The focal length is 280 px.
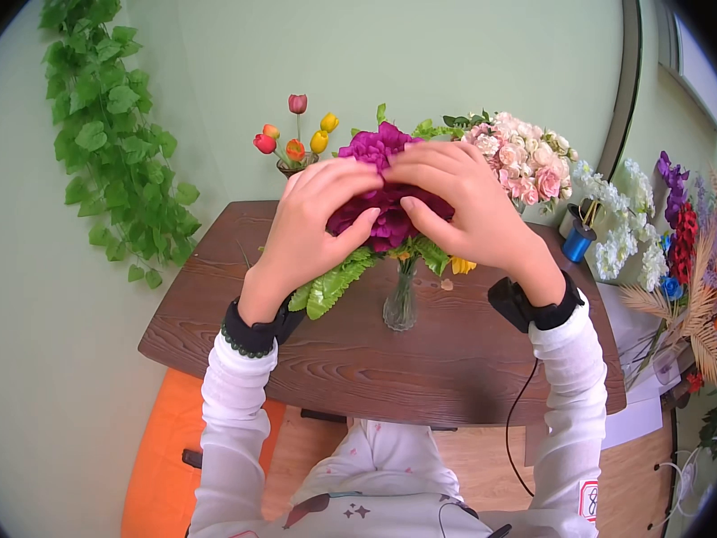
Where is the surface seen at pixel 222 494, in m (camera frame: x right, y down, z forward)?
(-0.133, 0.224, 0.179)

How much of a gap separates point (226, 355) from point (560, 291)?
332 millimetres

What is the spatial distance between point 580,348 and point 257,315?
0.321 m

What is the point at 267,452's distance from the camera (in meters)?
0.935

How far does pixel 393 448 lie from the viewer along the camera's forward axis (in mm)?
507

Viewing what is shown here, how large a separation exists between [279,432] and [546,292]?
3.848 ft

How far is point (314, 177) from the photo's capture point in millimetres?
223

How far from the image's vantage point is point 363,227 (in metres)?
0.236

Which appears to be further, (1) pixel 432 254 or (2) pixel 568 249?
(2) pixel 568 249

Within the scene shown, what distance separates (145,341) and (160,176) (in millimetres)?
442

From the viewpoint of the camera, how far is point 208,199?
85.2 centimetres

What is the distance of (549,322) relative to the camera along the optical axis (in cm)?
20.7

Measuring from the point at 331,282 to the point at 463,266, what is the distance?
14.9 cm

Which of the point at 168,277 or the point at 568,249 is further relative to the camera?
the point at 168,277

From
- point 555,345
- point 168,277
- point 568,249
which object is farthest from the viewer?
point 168,277

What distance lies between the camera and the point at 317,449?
100.5 cm

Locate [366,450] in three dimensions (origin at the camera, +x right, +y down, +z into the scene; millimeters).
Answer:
(23, 418, 537)

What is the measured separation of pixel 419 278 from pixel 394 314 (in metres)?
0.140

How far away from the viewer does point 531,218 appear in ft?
2.408

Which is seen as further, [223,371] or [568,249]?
[568,249]

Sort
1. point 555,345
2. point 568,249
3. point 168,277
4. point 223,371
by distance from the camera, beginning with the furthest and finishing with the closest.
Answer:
1. point 168,277
2. point 568,249
3. point 223,371
4. point 555,345

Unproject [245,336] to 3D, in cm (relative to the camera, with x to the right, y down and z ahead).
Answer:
(-11.1, 6.5, 24.8)

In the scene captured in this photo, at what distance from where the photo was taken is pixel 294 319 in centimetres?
30.3
